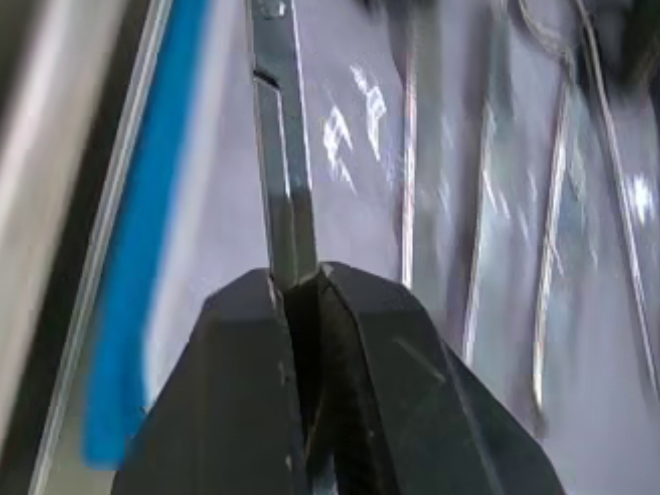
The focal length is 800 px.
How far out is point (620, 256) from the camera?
0.720 ft

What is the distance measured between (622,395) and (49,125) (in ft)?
0.515

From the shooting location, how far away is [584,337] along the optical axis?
0.210 m

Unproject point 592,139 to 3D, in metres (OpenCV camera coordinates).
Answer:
(0.071, -0.030, 0.226)

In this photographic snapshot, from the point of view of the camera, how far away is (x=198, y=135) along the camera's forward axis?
190mm

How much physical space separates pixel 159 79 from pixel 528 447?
137 mm

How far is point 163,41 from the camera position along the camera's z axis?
18.4cm

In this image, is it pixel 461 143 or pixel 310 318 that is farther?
pixel 461 143

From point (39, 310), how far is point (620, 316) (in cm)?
14.5

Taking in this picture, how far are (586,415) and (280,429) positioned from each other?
0.517 feet

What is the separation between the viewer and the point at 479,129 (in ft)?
0.712

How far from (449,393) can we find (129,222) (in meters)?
0.113

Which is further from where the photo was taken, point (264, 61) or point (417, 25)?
point (417, 25)

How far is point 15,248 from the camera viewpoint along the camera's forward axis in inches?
6.94

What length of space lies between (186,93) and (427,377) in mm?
127

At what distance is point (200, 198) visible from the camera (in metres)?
0.189

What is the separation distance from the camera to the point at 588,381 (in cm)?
20.8

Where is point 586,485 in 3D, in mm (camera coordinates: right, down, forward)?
(60, 57, 200)

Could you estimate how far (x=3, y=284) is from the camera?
0.570 feet

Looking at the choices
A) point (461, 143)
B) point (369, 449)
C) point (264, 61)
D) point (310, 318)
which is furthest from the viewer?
point (461, 143)

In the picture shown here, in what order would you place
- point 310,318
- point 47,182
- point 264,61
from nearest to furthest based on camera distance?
point 310,318 < point 264,61 < point 47,182

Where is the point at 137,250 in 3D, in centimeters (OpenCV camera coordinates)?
(-4.1, 0.1, 16.7)

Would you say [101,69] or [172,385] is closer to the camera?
[172,385]
